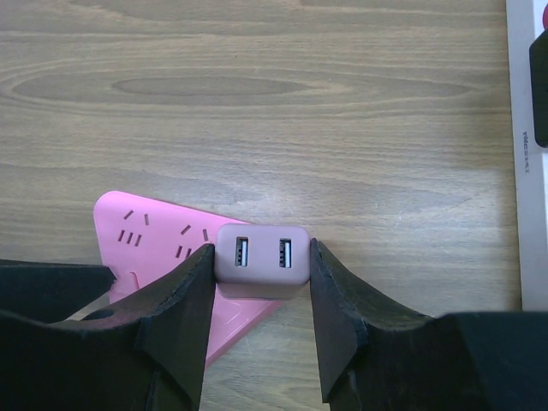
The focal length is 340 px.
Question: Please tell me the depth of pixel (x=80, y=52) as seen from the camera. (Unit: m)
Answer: 0.275 m

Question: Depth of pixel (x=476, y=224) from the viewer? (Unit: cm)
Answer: 21.1 cm

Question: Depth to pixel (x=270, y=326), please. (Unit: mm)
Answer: 227 mm

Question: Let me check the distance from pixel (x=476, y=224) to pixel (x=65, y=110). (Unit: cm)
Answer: 31.6 cm

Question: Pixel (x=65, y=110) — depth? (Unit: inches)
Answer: 10.7 in

